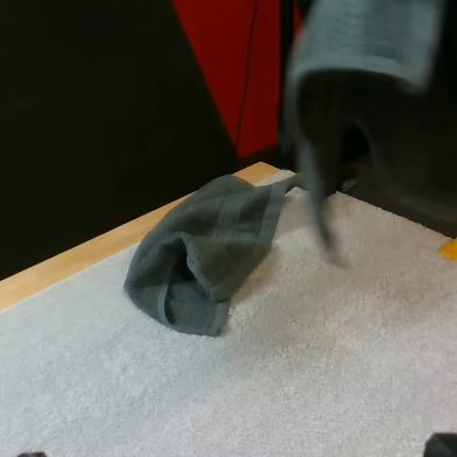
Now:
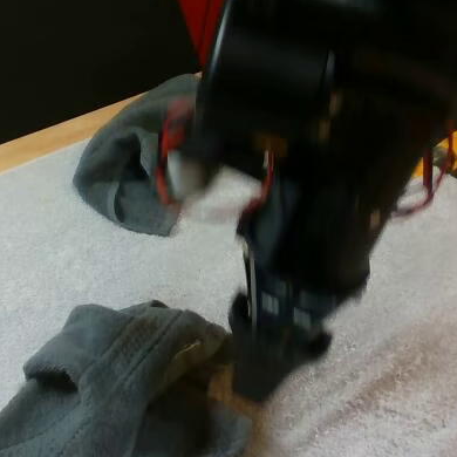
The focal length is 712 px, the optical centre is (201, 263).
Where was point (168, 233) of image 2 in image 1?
[218, 333]
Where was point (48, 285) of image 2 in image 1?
[106, 392]
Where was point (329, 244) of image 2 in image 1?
moved
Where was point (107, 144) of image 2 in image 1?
[154, 249]
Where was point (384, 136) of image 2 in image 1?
moved
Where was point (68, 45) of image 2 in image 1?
[112, 152]
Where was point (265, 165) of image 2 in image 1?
moved
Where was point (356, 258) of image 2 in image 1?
moved
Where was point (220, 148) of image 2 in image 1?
moved
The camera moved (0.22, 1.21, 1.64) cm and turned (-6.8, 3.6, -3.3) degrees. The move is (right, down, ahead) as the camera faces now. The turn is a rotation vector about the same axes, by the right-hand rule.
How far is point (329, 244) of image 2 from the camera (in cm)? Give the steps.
In image 1: it moved, so can't triangulate
Depth by eye ≈ 33.3 cm
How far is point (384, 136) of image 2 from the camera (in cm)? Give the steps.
In image 1: it moved, so can't triangulate
Depth by eye ≈ 29.9 cm
